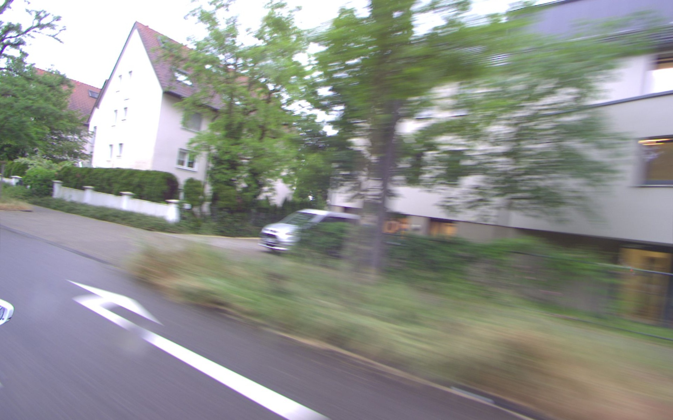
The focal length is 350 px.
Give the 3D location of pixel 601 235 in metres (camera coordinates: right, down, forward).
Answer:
(8.01, 0.45, 10.52)

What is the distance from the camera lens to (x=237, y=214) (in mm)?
17691

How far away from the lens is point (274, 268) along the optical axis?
693cm

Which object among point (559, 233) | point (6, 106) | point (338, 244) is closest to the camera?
point (338, 244)

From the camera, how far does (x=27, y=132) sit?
16.5m

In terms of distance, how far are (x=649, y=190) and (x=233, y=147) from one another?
668 inches

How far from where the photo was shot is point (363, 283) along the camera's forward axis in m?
8.54

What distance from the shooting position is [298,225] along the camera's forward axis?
10.7m

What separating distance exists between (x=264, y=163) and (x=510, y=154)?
11460mm

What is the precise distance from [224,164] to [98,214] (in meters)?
6.26

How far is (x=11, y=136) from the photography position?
15385 millimetres

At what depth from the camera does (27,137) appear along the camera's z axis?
18202 millimetres

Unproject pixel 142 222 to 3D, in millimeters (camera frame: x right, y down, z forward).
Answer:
(-8247, 103, 14569)

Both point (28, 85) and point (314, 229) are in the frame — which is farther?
point (28, 85)

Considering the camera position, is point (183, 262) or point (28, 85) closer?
point (183, 262)

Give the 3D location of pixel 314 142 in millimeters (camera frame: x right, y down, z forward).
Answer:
(-698, -2219, 10379)

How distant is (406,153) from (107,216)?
45.7 ft

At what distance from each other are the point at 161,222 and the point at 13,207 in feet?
21.5

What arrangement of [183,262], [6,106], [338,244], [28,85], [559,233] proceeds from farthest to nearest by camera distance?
[28,85] → [6,106] → [559,233] → [338,244] → [183,262]

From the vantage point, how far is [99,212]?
16392mm

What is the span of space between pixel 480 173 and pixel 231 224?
41.6 ft

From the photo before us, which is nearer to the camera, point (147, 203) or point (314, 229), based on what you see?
point (314, 229)

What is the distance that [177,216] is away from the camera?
15.0 m
